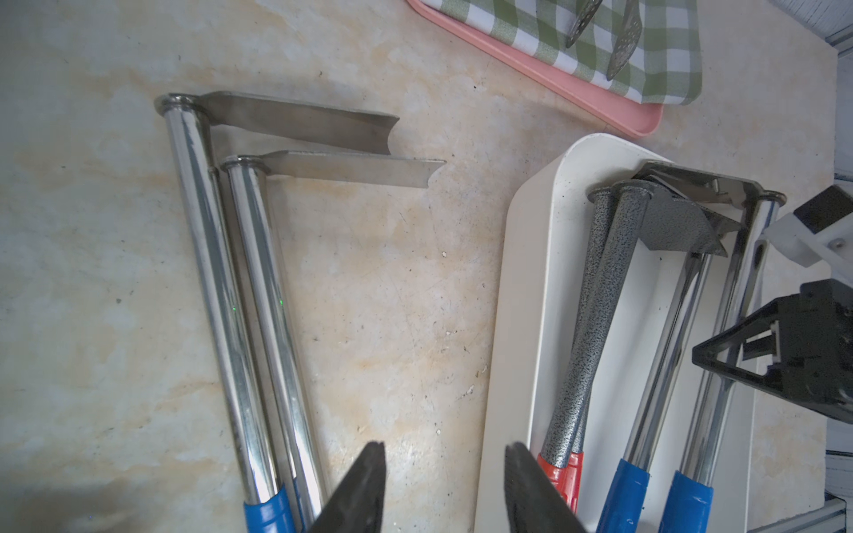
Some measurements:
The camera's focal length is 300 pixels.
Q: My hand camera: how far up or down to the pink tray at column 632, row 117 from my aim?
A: up 86mm
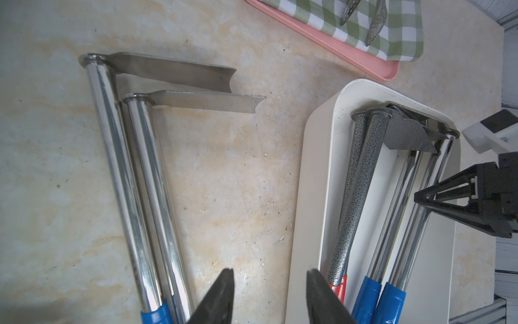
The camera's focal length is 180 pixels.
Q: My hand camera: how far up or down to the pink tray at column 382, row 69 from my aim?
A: up 89mm
